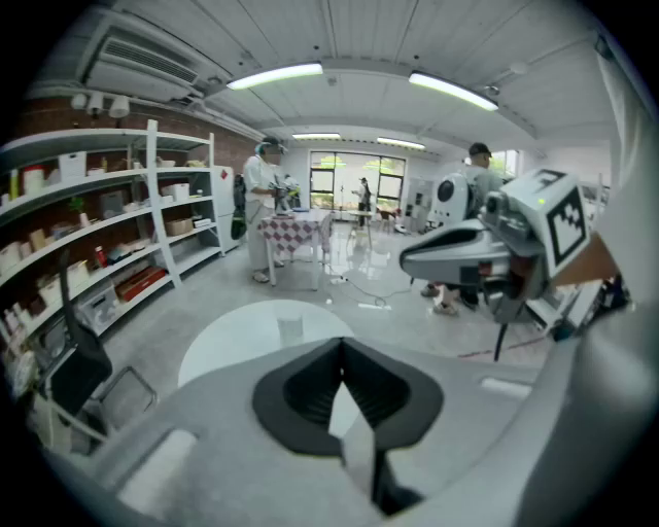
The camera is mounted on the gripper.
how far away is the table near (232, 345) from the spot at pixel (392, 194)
They're about 5.85 metres apart.

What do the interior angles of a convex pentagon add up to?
They add up to 540 degrees.

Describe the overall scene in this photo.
A wide fisheye view shows a bright indoor workspace with a shiny floor, stocked white shelves along the left wall and large windows at the back. A few people stand around the room, near tables and robotic equipment. A dark gripper is in the foreground.

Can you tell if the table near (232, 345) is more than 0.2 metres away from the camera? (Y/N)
Y

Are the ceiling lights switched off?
No, they are on.

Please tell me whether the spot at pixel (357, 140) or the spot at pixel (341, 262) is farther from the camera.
Looks like the spot at pixel (357, 140).

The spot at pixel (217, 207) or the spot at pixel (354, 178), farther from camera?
The spot at pixel (354, 178) is the more distant one.

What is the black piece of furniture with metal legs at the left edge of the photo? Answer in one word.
Chair

